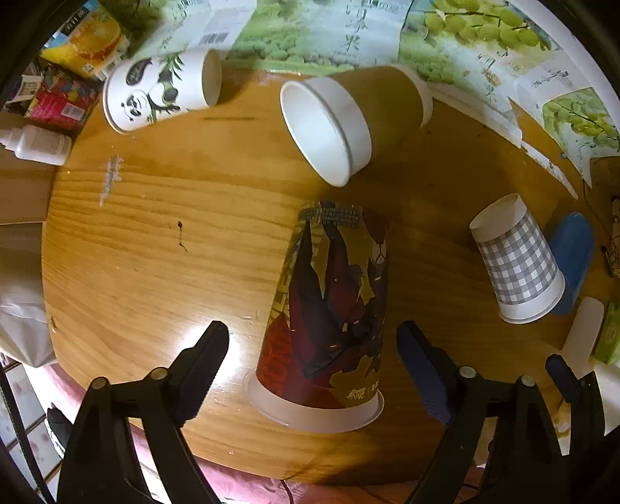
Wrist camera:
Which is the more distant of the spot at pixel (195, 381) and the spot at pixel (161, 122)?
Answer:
I'd go with the spot at pixel (161, 122).
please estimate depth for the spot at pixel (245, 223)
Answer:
14.9 centimetres, roughly.
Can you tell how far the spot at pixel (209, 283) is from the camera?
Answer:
Maybe 14.8 centimetres.
